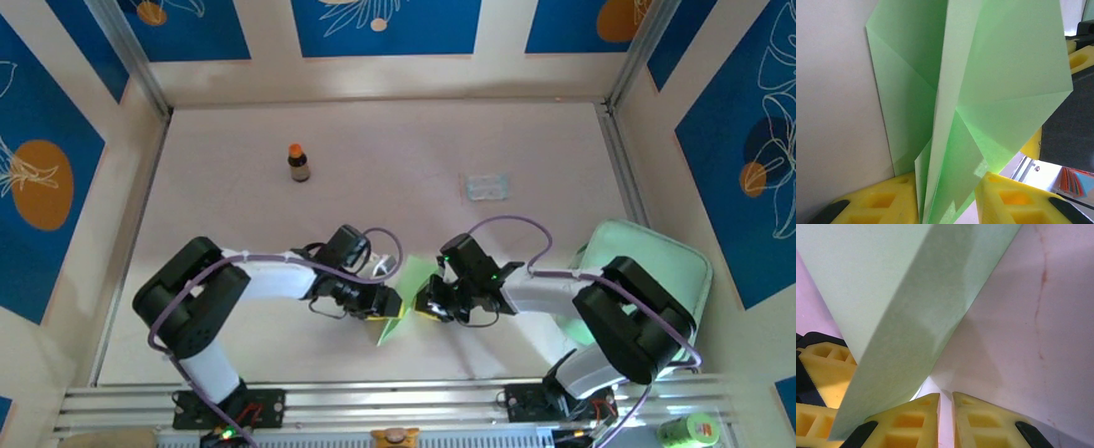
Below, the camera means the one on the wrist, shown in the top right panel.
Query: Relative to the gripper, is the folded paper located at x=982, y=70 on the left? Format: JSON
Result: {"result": false}
